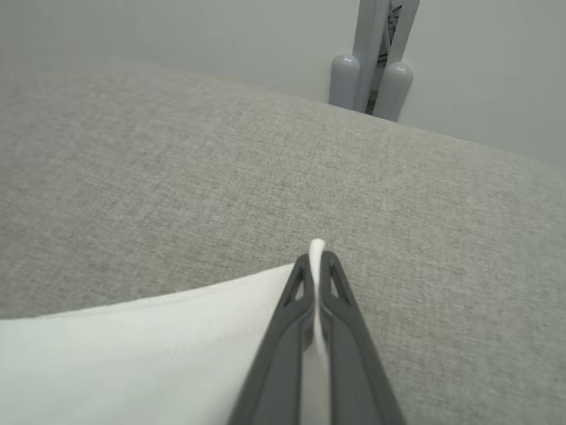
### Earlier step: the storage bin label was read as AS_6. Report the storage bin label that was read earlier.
The storage bin label was AS_6.

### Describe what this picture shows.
A dark gripper pinches the edge of a smooth white piece of material above a grey textured surface, with pale metal-like posts in front of a plain light wall behind.

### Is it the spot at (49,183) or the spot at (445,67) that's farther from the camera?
The spot at (445,67)

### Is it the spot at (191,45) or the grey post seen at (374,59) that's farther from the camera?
The spot at (191,45)

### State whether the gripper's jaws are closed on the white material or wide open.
The jaws are closed on the white material.

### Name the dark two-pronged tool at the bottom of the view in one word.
Gripper

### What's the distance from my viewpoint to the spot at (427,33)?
13.7 in

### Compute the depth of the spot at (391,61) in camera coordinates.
15.2 in

